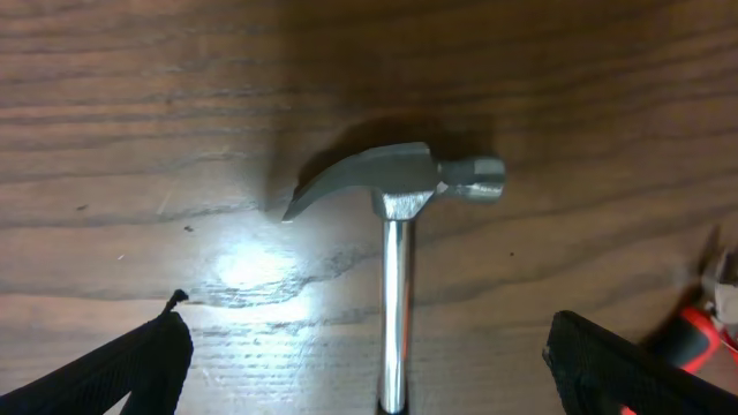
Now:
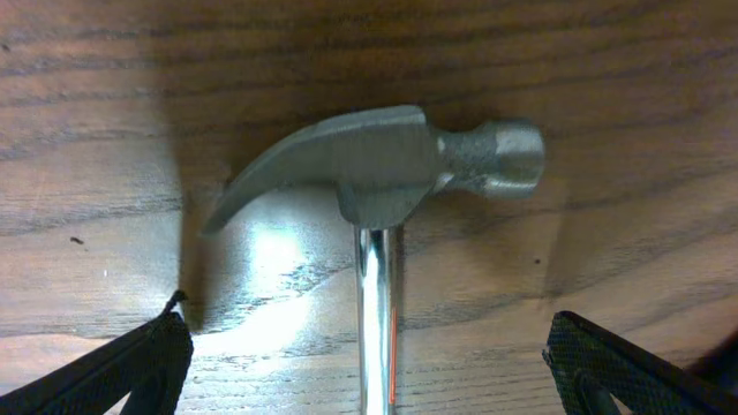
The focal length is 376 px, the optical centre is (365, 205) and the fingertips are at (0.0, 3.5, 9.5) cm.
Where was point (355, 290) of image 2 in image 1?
[380, 272]
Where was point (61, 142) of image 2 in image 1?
[189, 161]
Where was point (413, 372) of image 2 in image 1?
[420, 343]
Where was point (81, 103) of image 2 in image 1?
[207, 137]
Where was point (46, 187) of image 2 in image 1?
[174, 191]
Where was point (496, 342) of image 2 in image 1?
[483, 320]
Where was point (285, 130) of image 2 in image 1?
[339, 156]
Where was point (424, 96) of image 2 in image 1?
[433, 134]
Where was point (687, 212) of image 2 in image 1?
[618, 221]
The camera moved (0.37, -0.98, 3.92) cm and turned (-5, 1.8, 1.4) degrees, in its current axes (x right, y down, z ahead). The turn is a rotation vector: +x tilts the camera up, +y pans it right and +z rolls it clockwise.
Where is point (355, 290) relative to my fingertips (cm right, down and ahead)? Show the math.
Same point in image 1: (380, 272)
Lens distortion: small
Corrected for the turn = (380, 272) rotated by (5, -1.8, -1.4) degrees = (369, 238)
Disparity in y = 238 - 290 = -52 px
Pixels from centre = 238 - 205 = 33 px
Depth = (focal length × move down - pixels from centre × move ahead) / disparity = (376 × (-0.98) - 33 × 3.92) / (-52) = (-368.48 - 129.36) / (-52) = -497.84 / (-52) = 9.6 cm
Right of the camera = (x - centre x) × depth / focal length = (355 - 365) × 9.6 / 376 = -0.3 cm
Down from the camera = (y - centre y) × depth / focal length = (290 - 205) × 9.6 / 376 = 2.2 cm
From the fingertips = (right, down, depth) - fingertips = (-0.3, 2.2, 9.6) - (0.0, 3.5, 9.5) = (-0.3, -1.3, 0.1) cm
Between the fingers? maybe
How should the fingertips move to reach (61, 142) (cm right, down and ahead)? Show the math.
Same point in image 1: (189, 161)
Lens distortion: small
Corrected for the turn = (189, 161) rotated by (5, -1.8, -1.4) degrees = (170, 131)
Disparity in x = 170 - 61 = 109 px
Pixels from centre = 170 - 365 = -195 px
Depth = (focal length × move right - pixels from centre × move ahead) / disparity = (376 × 0.37 - (-195) × 3.92) / 109 = (139.12 - (-764.4)) / 109 = 903.52 / 109 = 8.3 cm
Right of the camera = (x - centre x) × depth / focal length = (61 - 365) × 8.3 / 376 = -6.7 cm
Down from the camera = (y - centre y) × depth / focal length = (142 - 205) × 8.3 / 376 = -1.4 cm
From the fingertips = (right, down, depth) - fingertips = (-6.7, -1.4, 8.3) - (0.0, 3.5, 9.5) = (-6.7, -4.9, -1.2) cm
Between the fingers? no
